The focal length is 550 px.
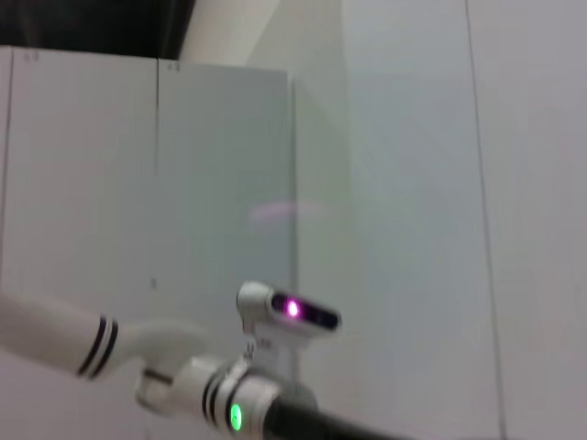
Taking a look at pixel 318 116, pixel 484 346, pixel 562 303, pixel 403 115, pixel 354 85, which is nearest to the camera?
pixel 562 303

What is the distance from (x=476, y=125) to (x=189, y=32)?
2536 mm

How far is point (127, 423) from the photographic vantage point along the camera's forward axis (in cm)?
137.1

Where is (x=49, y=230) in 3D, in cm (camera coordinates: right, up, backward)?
(-61.1, -2.0, -136.5)

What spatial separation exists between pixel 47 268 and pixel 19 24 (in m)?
2.800

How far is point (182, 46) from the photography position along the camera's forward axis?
3.008 metres

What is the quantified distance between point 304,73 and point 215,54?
3.628 ft

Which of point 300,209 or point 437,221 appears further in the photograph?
point 300,209

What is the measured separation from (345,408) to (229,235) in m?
0.549

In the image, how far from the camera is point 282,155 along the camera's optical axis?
1.540 m

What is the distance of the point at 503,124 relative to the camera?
29.50 inches

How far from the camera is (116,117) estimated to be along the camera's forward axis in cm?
143.3

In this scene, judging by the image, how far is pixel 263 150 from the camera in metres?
1.527

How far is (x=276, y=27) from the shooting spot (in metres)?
1.655

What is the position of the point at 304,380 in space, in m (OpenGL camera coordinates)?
(0.013, -0.400, -1.404)

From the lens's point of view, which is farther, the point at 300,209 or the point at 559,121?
the point at 300,209

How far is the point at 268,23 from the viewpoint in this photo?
1.734 metres

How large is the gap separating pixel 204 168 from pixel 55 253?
0.421m

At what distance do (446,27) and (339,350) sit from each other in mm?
690

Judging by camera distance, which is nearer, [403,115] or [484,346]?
[484,346]

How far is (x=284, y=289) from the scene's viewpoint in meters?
1.506

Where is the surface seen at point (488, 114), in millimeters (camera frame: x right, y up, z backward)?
(261, 150, -774)

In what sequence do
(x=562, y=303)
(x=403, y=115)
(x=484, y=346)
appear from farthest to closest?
(x=403, y=115) → (x=484, y=346) → (x=562, y=303)
